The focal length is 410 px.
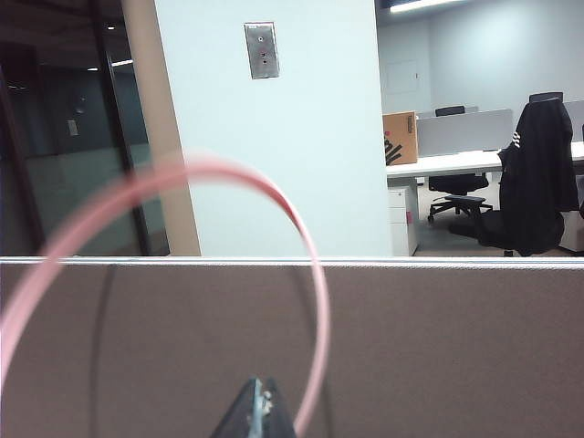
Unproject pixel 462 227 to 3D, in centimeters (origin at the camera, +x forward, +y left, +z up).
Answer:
(257.9, -102.1, -6.2)

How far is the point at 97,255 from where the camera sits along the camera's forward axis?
11.463ft

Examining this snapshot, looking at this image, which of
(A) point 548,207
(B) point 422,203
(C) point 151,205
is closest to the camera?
(A) point 548,207

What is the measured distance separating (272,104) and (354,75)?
0.429 m

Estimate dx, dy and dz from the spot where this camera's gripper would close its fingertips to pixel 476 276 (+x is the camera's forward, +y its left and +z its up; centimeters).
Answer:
(18.0, -12.7, -0.2)

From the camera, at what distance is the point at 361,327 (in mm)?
314

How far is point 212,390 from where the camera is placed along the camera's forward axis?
1.266 ft

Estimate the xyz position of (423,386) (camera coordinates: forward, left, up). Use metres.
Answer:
(0.310, -0.094, -0.125)

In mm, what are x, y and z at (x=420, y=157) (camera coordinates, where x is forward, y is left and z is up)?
(3618, -1069, 525)

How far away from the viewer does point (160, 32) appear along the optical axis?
5.083 ft

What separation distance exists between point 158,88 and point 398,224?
6.799 feet

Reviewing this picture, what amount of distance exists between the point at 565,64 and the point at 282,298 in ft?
17.136

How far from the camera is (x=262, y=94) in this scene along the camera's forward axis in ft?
5.706

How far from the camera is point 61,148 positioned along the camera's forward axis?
324.5cm

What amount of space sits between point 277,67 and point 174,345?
5.106 feet

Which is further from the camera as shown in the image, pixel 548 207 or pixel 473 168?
pixel 473 168

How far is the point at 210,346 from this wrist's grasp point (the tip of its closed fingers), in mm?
295

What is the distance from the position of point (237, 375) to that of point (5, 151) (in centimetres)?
319.3

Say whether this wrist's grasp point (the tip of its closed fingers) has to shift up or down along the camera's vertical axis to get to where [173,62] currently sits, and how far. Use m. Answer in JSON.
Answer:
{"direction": "up", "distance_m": 0.628}

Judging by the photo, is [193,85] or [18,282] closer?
[18,282]

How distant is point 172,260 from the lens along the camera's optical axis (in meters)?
0.373

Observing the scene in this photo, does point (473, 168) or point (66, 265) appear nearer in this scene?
point (66, 265)

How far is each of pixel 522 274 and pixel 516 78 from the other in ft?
17.386

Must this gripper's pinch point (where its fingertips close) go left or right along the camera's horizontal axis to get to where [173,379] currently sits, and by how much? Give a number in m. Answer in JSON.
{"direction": "left", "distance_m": 0.109}

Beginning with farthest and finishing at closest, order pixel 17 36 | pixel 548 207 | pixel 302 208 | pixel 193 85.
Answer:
pixel 17 36 → pixel 548 207 → pixel 302 208 → pixel 193 85

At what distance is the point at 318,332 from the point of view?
329 mm

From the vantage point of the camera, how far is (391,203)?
3190 millimetres
